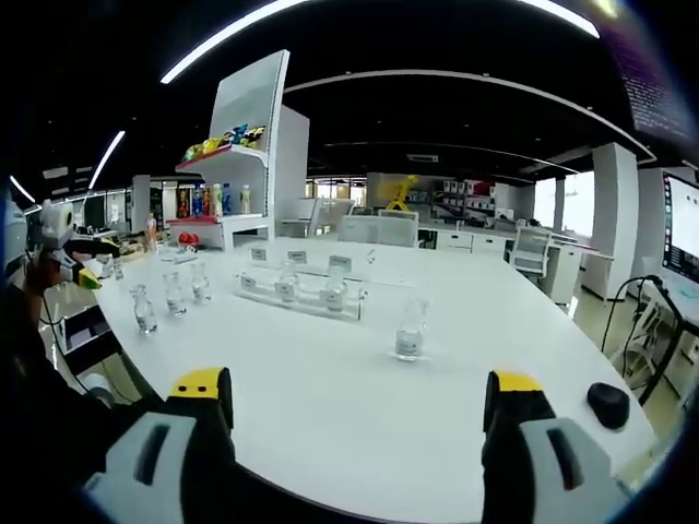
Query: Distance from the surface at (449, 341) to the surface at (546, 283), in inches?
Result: 112.0 inches
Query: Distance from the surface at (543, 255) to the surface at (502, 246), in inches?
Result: 21.6 inches
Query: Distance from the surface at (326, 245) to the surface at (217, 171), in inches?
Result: 37.2 inches
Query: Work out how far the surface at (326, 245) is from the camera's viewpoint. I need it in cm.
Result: 125.1 centimeters
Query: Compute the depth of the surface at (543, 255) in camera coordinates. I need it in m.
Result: 2.001 meters
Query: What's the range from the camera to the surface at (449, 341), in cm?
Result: 37.5 centimeters
